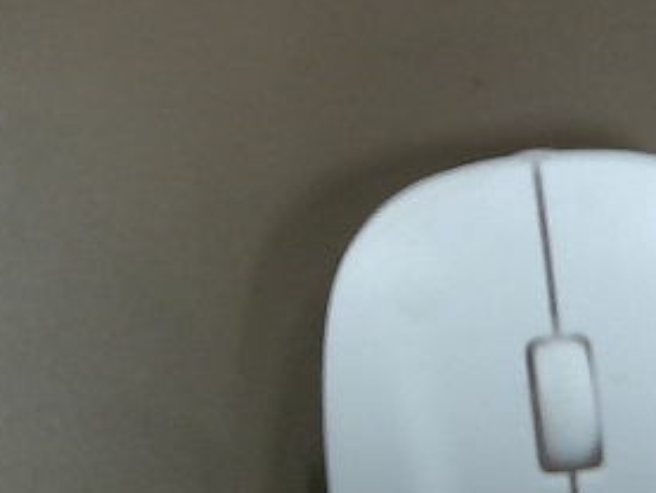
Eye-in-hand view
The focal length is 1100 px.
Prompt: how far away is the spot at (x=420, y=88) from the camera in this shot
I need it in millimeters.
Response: 138 millimeters.

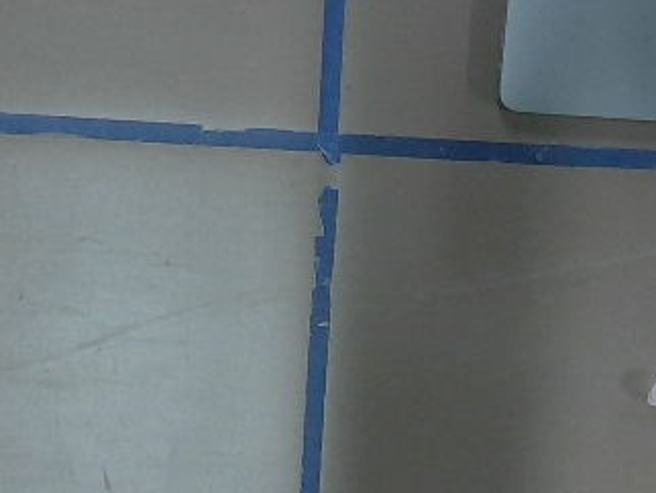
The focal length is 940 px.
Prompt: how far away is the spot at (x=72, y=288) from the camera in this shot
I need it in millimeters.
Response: 475 millimeters.

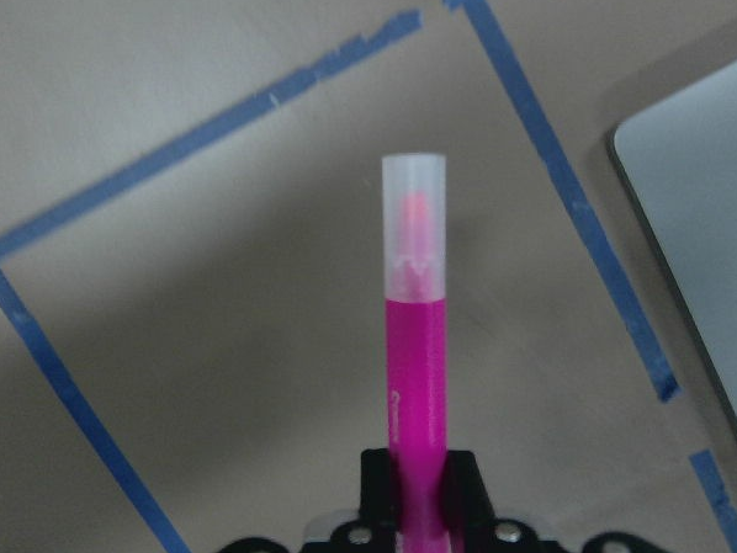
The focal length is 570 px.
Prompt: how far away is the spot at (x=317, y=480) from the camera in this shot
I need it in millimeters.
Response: 270 millimeters.

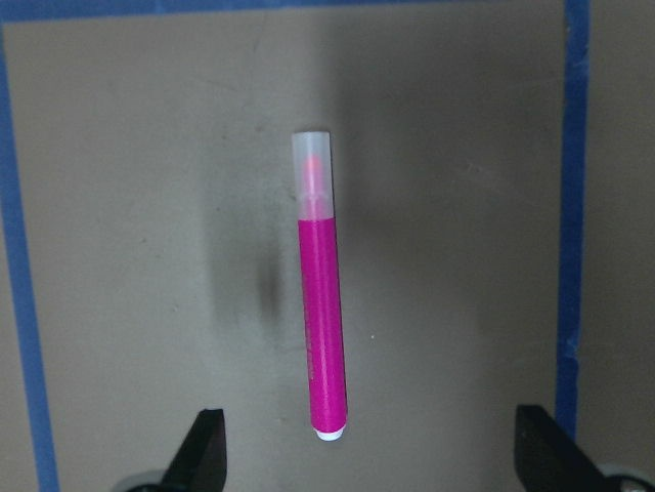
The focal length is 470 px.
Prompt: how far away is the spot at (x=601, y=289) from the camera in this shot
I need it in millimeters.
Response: 207 millimeters.

